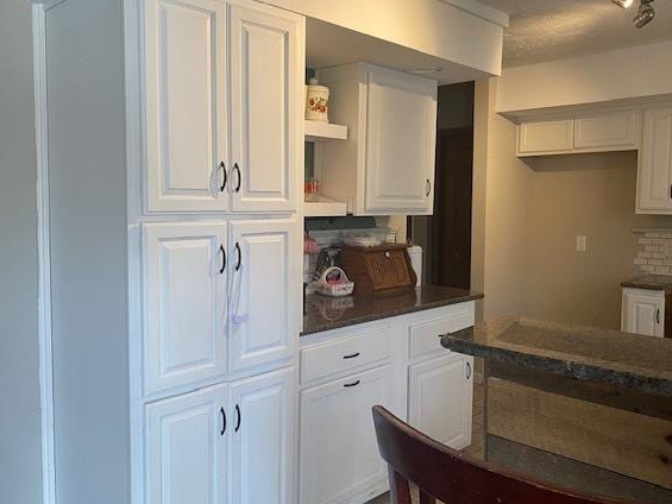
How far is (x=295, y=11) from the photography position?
2.10 m

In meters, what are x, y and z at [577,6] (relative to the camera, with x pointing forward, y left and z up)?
(2.95, -1.25, 1.27)

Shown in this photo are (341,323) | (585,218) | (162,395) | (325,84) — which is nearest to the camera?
(162,395)

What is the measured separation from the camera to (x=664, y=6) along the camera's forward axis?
298 centimetres

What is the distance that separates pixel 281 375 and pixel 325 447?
1.45 feet

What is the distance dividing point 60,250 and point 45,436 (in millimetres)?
693

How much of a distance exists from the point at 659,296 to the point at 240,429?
298 cm

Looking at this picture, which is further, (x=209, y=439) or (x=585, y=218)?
(x=585, y=218)

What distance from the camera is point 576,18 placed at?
3149 millimetres

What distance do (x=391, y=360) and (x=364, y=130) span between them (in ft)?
3.68

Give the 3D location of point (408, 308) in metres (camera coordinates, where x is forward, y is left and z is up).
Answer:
(2.68, -0.34, -0.26)

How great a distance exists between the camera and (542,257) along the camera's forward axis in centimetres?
492

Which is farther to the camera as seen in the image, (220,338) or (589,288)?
(589,288)

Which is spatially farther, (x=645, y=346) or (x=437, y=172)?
(x=437, y=172)

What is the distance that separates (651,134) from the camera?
3939 millimetres

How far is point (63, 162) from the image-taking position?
1.94 m

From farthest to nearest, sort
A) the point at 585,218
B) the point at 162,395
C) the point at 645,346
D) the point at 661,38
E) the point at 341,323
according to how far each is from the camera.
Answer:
the point at 585,218 > the point at 661,38 > the point at 341,323 > the point at 162,395 > the point at 645,346

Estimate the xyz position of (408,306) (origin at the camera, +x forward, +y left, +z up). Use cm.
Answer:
(273, -34, -26)

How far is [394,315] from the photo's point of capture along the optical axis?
8.55 feet

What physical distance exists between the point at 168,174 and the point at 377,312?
118cm

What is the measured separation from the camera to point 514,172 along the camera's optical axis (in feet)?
15.2

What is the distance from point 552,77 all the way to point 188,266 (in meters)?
3.29

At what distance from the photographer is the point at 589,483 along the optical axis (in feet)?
4.06
